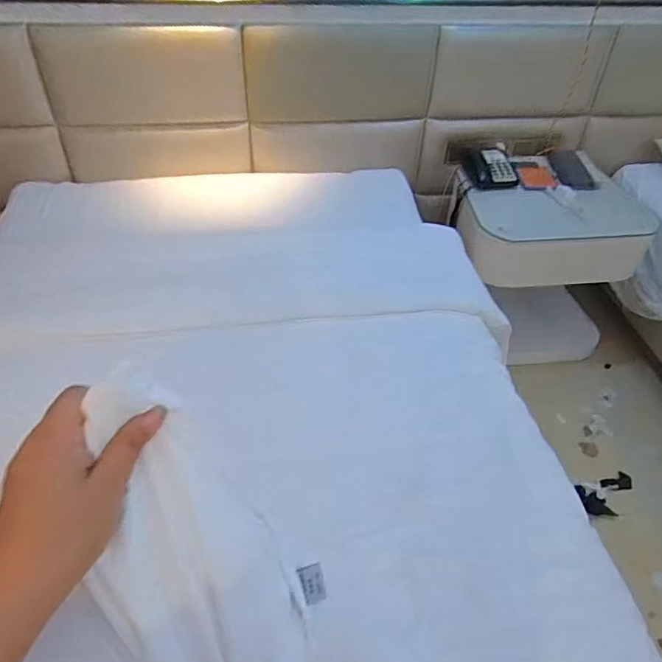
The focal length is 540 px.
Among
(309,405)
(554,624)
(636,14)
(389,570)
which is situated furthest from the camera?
(636,14)

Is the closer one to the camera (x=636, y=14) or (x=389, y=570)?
(x=389, y=570)

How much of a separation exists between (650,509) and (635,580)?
0.594ft

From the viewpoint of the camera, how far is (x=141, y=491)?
1.166 ft

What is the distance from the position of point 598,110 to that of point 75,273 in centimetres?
161.4

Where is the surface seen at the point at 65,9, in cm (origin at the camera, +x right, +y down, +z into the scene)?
(-69.9, -84.9, 142.8)

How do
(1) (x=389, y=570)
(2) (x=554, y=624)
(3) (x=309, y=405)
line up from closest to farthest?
(2) (x=554, y=624)
(1) (x=389, y=570)
(3) (x=309, y=405)

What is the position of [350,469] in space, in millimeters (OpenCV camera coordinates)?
(37, 260, 1018)

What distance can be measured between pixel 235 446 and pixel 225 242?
2.902 feet

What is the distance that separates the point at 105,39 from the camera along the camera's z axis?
1.50 metres

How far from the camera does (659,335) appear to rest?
1628 millimetres

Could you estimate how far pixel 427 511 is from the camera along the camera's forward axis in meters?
0.95

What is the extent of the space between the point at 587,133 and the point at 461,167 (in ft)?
1.33

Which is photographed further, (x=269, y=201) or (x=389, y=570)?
(x=269, y=201)

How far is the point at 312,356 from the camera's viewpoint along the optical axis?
1.20 metres

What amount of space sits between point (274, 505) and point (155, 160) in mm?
1242

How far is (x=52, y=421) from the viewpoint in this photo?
33.1 centimetres

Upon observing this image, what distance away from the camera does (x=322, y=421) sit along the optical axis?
1080mm

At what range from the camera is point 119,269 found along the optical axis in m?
1.60

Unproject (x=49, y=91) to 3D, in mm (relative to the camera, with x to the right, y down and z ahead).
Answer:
(-812, -693, 1562)

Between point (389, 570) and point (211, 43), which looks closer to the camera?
point (389, 570)

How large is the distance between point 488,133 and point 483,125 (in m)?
0.03

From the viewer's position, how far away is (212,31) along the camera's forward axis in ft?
4.89
